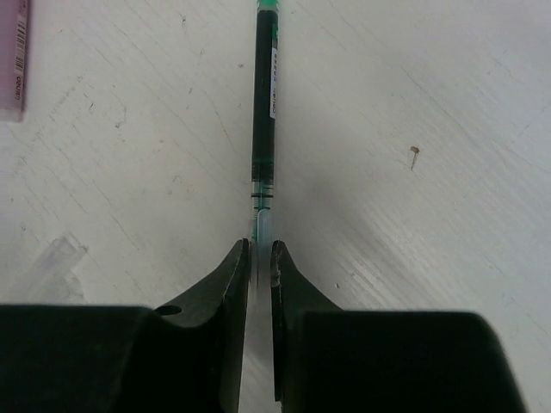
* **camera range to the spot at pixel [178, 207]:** 16.1cm
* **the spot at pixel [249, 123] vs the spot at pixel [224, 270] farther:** the spot at pixel [249, 123]
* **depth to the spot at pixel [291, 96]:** 15.4cm
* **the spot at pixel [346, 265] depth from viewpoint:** 15.0cm
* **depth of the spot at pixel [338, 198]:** 15.1cm
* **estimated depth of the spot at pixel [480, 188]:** 14.3cm
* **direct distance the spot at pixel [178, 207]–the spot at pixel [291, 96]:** 7.4cm
